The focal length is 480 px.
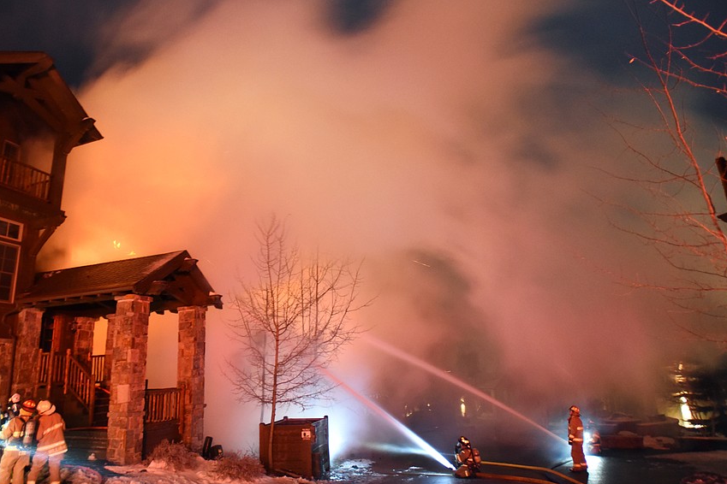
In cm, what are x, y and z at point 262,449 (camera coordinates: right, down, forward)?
(-278, 564, 1308)

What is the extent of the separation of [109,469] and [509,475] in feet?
31.5

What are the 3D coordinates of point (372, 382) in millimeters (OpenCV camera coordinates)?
(646, 11312, 39213)

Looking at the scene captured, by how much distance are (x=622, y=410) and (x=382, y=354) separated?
2138cm

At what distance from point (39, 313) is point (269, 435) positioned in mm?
7957

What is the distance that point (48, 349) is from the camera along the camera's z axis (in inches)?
611

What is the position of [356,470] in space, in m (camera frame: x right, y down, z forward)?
(-0.26, 7.23, 15.41)

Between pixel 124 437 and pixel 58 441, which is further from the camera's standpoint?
pixel 124 437

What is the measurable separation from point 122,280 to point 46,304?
10.8 feet

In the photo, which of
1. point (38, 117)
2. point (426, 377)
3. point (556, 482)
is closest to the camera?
point (556, 482)

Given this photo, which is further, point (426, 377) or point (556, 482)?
point (426, 377)

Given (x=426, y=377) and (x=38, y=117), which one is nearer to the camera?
(x=38, y=117)

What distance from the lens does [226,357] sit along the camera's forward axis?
23245mm

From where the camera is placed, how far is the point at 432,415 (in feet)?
151

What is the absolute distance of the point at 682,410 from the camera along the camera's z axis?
41278 mm

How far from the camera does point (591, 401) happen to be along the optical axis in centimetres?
4267

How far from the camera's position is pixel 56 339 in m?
15.7

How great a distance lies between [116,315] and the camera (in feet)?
41.3

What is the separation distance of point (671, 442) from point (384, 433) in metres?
17.1

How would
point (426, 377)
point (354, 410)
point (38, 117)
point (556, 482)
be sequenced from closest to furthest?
1. point (556, 482)
2. point (38, 117)
3. point (354, 410)
4. point (426, 377)

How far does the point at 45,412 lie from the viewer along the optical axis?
887 cm

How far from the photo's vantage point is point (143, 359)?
12471 mm

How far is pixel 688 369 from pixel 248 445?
3567 centimetres
